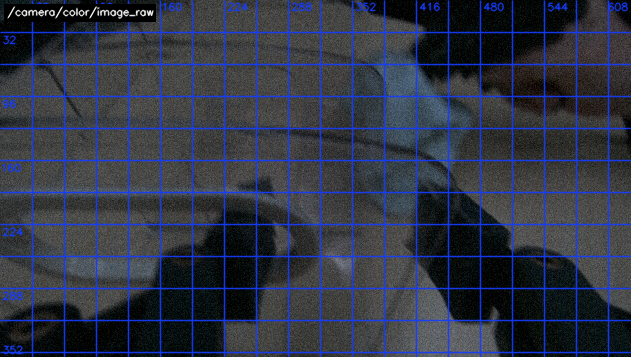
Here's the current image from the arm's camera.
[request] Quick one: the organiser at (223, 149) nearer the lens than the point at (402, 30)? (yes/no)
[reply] yes
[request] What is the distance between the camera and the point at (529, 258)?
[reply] The point at (529, 258) has a depth from the camera of 6.9 centimeters.
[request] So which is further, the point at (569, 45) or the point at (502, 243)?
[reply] Between the point at (569, 45) and the point at (502, 243), the object deeper in the scene is the point at (569, 45).
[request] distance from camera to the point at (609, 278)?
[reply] In this image, the depth of the point at (609, 278) is roughly 20.2 centimeters.
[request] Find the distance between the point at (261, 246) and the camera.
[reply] Measured from the camera, the point at (261, 246) is 8.2 centimeters away.
